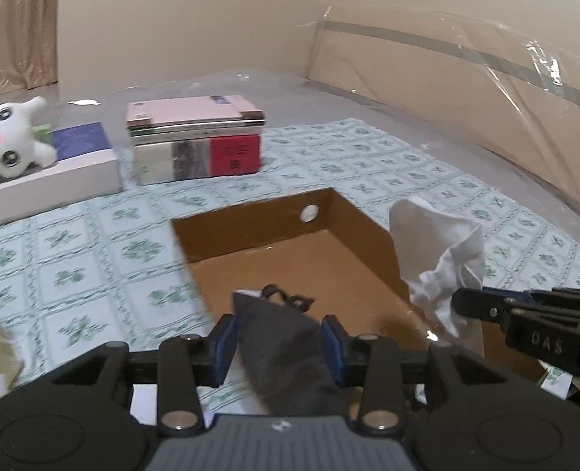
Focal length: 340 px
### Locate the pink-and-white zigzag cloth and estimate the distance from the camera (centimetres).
not in the image

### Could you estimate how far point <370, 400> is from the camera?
7 centimeters

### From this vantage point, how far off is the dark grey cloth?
25 centimeters

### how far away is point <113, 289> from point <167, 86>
113 centimeters

